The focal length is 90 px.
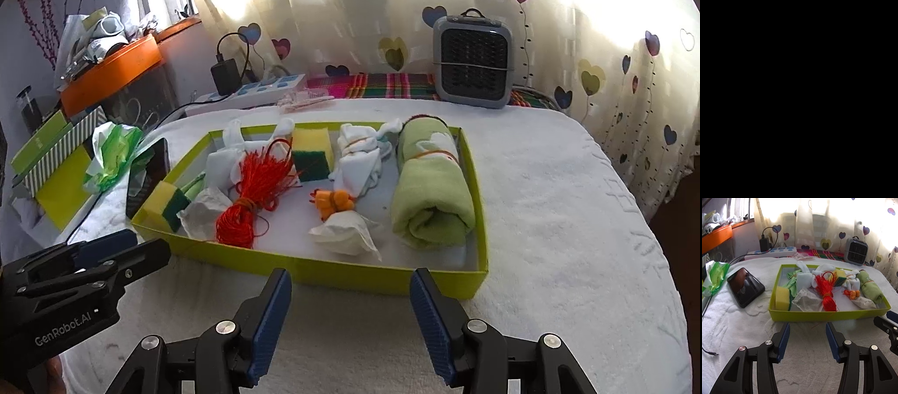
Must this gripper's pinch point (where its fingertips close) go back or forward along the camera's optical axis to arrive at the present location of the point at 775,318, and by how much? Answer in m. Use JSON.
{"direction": "forward", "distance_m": 0.023}

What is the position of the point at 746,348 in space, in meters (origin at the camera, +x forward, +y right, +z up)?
(0.066, -0.051, -0.048)

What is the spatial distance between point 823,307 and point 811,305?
0.025 metres

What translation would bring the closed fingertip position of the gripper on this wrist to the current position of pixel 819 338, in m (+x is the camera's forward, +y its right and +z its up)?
(0.016, 0.022, -0.031)

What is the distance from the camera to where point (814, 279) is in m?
0.200

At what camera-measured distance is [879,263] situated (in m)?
0.476

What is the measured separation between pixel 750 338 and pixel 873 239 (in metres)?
0.723

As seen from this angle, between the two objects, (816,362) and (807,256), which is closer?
(816,362)

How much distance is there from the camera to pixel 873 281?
7.79 inches

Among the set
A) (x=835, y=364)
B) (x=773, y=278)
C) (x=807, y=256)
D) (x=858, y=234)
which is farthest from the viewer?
(x=858, y=234)

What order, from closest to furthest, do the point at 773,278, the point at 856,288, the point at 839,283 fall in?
the point at 856,288 < the point at 839,283 < the point at 773,278

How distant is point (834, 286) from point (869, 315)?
0.372 feet

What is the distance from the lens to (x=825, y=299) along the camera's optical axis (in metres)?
0.169

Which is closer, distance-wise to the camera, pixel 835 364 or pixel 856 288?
pixel 835 364

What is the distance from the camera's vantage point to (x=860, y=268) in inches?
13.89

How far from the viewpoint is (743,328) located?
0.485 feet

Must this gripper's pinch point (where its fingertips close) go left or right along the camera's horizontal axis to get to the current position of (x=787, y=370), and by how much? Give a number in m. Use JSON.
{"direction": "left", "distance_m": 0.031}

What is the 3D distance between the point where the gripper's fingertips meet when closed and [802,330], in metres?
0.033

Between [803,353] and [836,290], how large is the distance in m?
0.165

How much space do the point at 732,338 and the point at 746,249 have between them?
1.666ft

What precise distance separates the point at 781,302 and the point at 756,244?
1.542 feet

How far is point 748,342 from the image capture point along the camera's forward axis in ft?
0.425

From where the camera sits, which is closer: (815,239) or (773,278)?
(773,278)

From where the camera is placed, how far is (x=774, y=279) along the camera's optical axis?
0.240 meters

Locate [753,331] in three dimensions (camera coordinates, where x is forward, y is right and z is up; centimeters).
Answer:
(14.6, -8.6, -6.3)

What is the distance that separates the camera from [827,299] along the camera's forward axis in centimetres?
16.5

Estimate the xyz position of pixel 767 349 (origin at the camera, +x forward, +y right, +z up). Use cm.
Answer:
(6.6, -2.9, -4.5)
